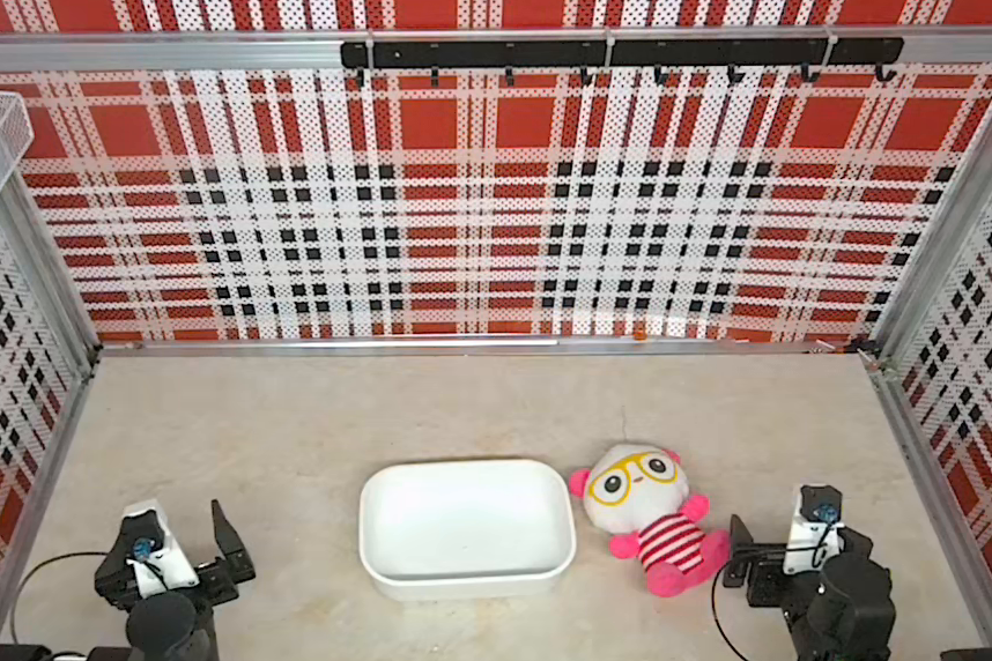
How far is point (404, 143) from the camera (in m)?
1.04
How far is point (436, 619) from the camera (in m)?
0.97
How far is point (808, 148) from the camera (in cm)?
104.4
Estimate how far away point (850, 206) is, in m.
1.11
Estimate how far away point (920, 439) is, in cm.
118.5
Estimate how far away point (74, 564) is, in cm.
102.5
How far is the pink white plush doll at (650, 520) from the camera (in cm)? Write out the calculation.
Edge pixels: (610, 547), (691, 493)
True size ≈ 11.5 cm
Size in pixels = √((691 − 610)² + (547 − 493)²) = 97 px
Focal length ≈ 850 px
Distance = focal length × true size ÷ size in pixels = 850 × 11.5 ÷ 97 = 100.8 cm
